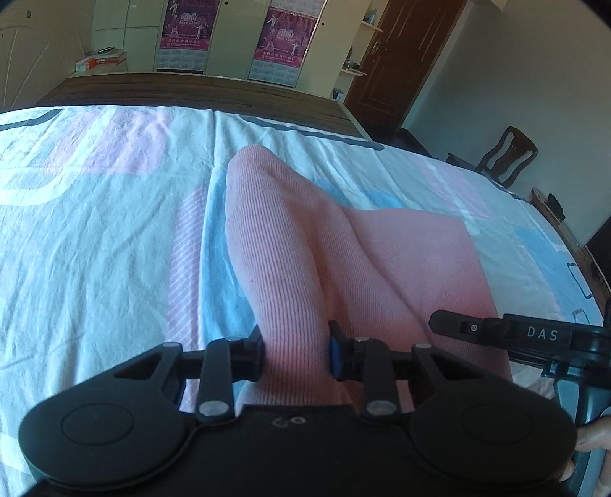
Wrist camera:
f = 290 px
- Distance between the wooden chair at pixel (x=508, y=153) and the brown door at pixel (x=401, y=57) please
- About 1498 millimetres, straight-line.
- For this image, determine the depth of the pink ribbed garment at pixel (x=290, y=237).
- 151 millimetres or so.
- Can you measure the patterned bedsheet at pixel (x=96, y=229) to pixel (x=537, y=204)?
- roughly 2169 millimetres
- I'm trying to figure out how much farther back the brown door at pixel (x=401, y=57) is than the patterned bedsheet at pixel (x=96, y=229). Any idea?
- Something like 2109 millimetres.
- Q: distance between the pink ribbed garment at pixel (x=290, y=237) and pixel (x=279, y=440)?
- It's about 112 millimetres.
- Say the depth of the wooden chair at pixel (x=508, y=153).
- Depth: 1793 millimetres.
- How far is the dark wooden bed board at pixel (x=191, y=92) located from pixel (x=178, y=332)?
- Roughly 1477 millimetres.
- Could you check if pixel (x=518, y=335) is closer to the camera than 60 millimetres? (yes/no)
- no
